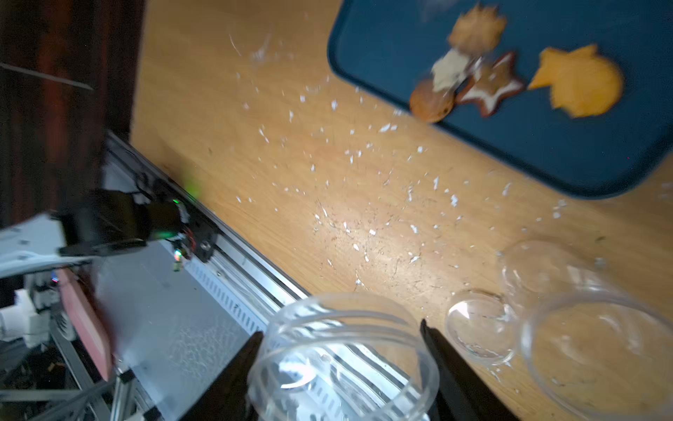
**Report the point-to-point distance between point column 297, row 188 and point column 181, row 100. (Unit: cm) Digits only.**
29.3

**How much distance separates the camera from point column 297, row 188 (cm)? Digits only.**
33.1

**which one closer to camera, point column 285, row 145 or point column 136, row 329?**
point column 285, row 145

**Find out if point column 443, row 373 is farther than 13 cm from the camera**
no

